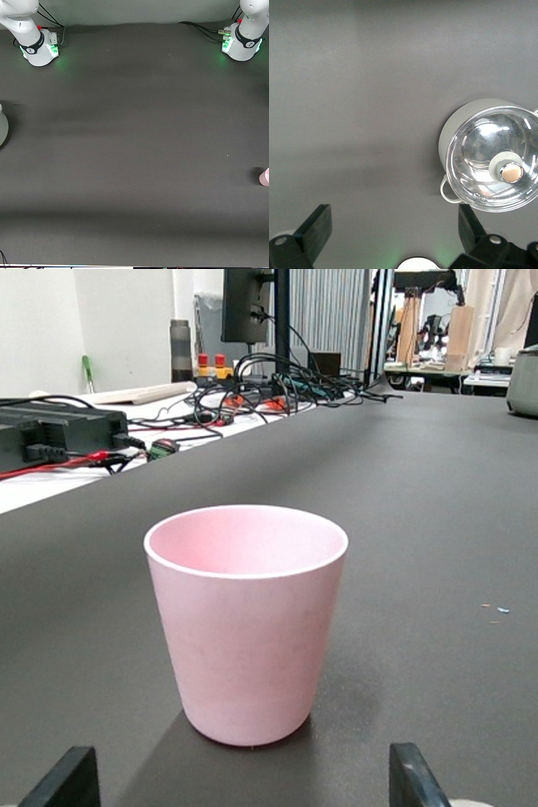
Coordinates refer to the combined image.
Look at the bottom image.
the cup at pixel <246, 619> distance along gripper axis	0.4 in
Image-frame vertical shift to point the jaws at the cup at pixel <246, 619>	up
